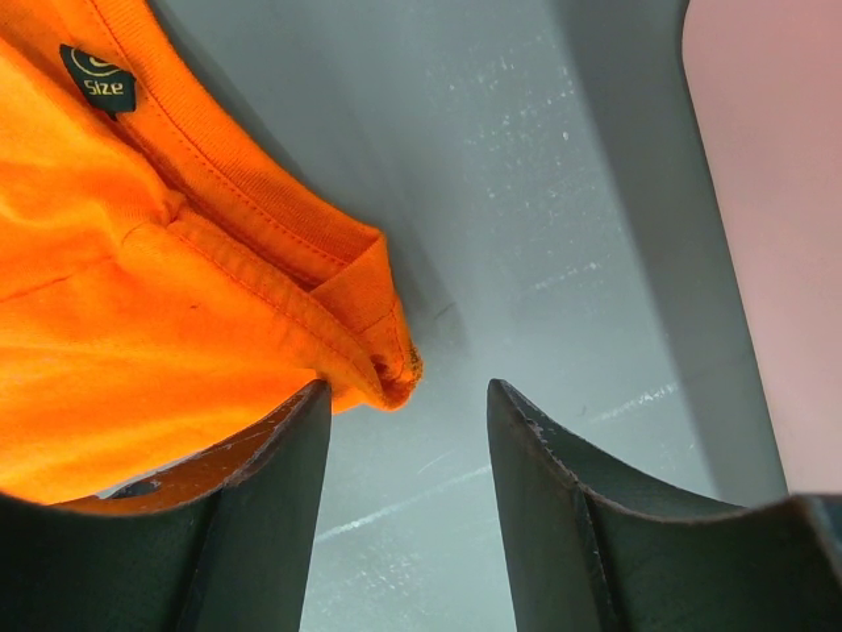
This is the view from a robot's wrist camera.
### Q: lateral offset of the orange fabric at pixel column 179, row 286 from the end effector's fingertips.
left by 6.0 cm

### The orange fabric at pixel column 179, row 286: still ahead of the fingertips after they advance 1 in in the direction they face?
nope

